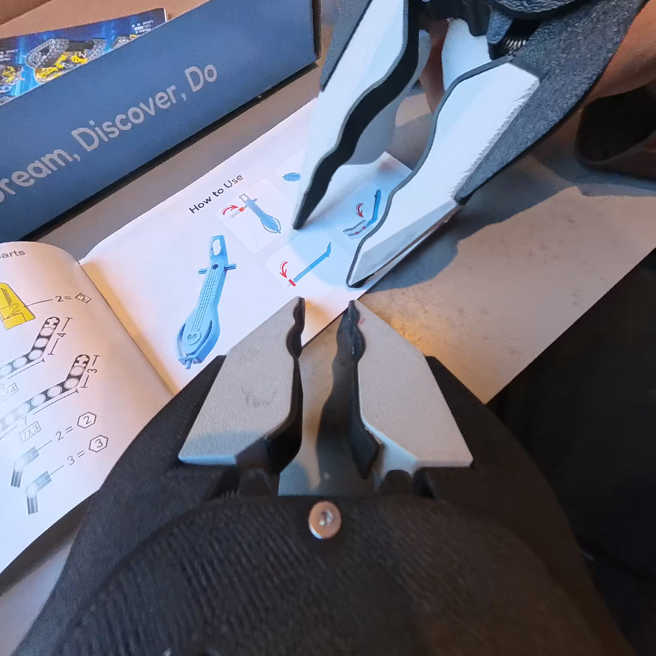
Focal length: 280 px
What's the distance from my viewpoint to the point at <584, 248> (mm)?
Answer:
164 mm
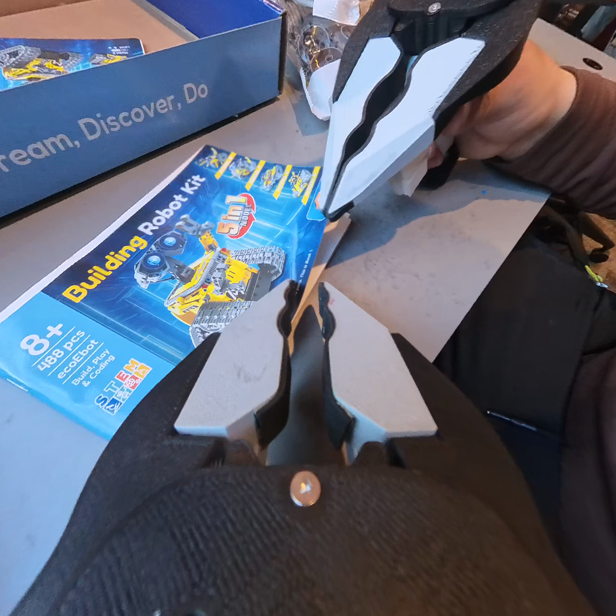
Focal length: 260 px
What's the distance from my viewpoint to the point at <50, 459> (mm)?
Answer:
117 mm
